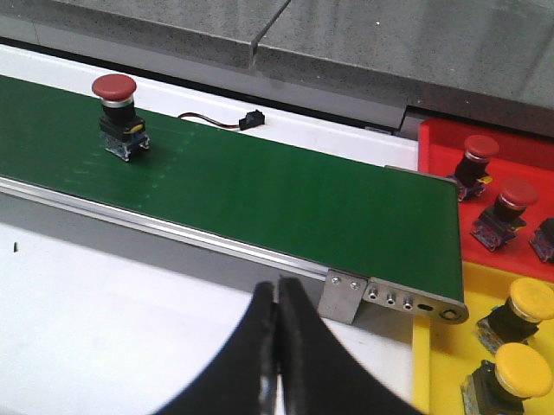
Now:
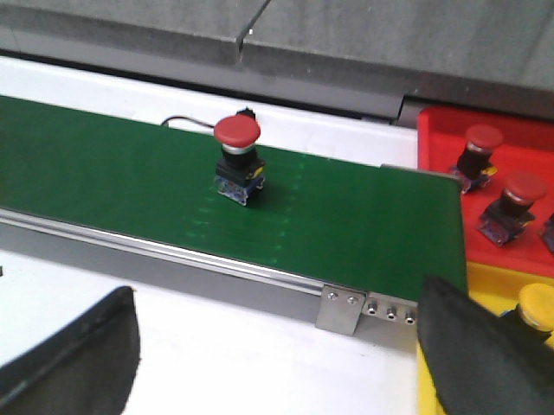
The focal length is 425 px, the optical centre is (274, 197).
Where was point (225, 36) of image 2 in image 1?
[240, 39]
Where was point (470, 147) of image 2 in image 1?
[468, 155]
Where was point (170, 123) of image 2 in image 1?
[183, 118]
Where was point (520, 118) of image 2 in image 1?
[516, 132]
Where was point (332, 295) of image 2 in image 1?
[336, 280]
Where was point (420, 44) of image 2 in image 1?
[424, 58]
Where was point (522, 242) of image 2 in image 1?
[513, 248]
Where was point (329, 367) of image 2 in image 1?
hidden
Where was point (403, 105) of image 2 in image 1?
[406, 116]
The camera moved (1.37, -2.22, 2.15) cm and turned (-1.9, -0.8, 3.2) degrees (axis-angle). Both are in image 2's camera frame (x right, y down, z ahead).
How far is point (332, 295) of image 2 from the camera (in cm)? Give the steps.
Match in image 1: (336, 280)
Lens distortion: small
With the camera's turn undone = (336, 280) rotated by (1.9, 0.8, -3.2) degrees = (346, 262)
Parallax in y = 262 - 295 = -33 px
Pixels from centre = 262 - 197 = 65 px
Depth = (focal length × move down - pixels from centre × move ahead) / parallax = (425 × (-2.22) - 65 × 2.15) / (-33) = (-943.5 - 139.75) / (-33) = -1083.25 / (-33) = 32.8 cm
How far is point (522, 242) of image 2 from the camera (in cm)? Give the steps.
Match in image 1: (513, 248)
Lens distortion: small
With the camera's turn undone = (513, 248) rotated by (1.9, 0.8, -3.2) degrees = (522, 220)
Parallax in y = 220 - 242 = -22 px
Pixels from centre = 220 - 197 = 23 px
Depth = (focal length × move down - pixels from centre × move ahead) / parallax = (425 × (-2.22) - 23 × 2.15) / (-22) = (-943.5 - 49.45) / (-22) = -992.95 / (-22) = 45.1 cm
